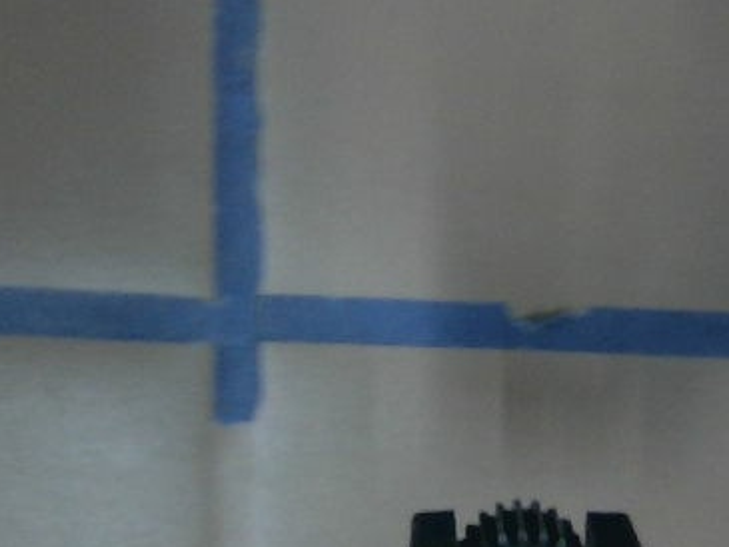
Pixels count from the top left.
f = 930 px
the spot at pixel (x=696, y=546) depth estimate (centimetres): 19.8
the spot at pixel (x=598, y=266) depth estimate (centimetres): 18.8
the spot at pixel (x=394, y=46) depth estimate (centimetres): 18.3
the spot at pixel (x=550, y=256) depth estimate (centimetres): 18.8
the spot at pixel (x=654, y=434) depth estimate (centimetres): 19.4
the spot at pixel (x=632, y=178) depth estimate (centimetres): 18.5
